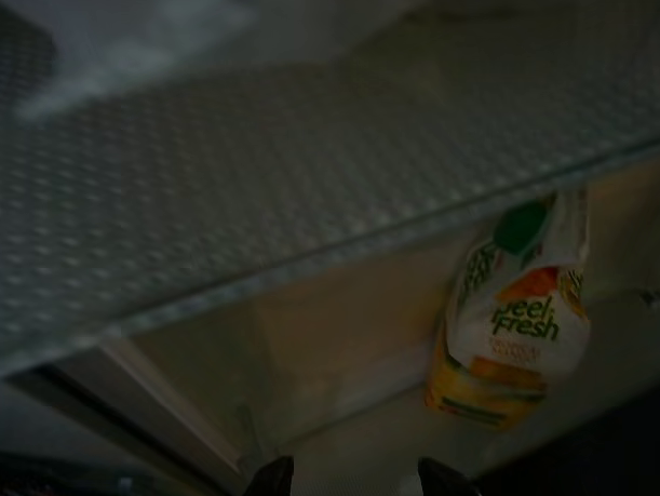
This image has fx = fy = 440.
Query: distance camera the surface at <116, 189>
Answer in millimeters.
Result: 149 millimeters
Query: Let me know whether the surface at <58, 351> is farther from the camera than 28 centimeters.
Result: no
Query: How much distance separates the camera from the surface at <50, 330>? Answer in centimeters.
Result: 12.4 centimeters
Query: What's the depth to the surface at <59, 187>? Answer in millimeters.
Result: 148 millimeters
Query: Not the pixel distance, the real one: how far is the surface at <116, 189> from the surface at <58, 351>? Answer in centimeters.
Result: 5.5 centimeters
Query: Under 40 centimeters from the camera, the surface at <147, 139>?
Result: yes
